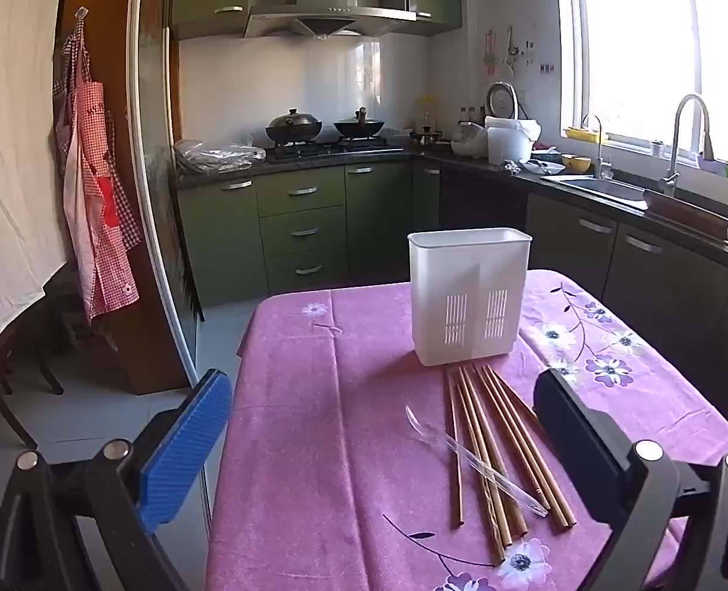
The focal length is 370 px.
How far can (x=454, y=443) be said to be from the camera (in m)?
0.34

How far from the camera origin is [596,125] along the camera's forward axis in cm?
132.3

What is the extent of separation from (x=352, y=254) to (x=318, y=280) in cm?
24.3

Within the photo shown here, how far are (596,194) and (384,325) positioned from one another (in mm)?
917

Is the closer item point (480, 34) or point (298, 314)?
point (298, 314)

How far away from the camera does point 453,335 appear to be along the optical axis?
0.43m

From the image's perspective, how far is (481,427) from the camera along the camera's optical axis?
1.169 ft

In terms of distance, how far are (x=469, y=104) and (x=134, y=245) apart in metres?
2.00

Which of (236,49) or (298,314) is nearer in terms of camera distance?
(298,314)

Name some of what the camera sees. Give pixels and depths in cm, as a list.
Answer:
- table (326,476): 31.8 cm

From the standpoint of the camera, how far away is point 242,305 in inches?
78.25

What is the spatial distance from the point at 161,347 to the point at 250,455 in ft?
3.83

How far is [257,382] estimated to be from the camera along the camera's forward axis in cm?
44.2

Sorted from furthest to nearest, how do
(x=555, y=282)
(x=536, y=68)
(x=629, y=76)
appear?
(x=536, y=68) > (x=629, y=76) > (x=555, y=282)

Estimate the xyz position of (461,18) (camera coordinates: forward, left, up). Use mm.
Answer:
(1764, -601, 1751)

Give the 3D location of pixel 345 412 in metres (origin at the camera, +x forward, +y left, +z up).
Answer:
(0.394, 0.021, -0.131)

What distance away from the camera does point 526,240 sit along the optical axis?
1.286 feet

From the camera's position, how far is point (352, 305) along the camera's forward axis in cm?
60.8
